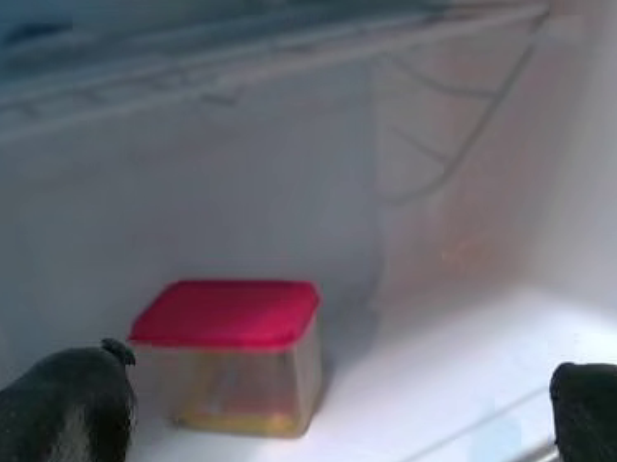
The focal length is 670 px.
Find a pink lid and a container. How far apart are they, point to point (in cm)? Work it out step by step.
Pink lid: at (202, 314), depth ≈ 36.4 cm
Container: at (235, 345), depth ≈ 33.8 cm
Gap in the image plane ≈ 2.6 cm
Depth gap = 36.4 - 33.8 = 2.6 cm
Total distance = sqrt(gap in the image plane^2 + depth gap^2) = sqrt(2.6^2 + 2.6^2) = 3.7 cm
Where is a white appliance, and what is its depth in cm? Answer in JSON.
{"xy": [472, 124], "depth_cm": 46.0}
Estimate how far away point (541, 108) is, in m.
0.408
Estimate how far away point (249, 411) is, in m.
0.363
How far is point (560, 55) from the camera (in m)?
0.384
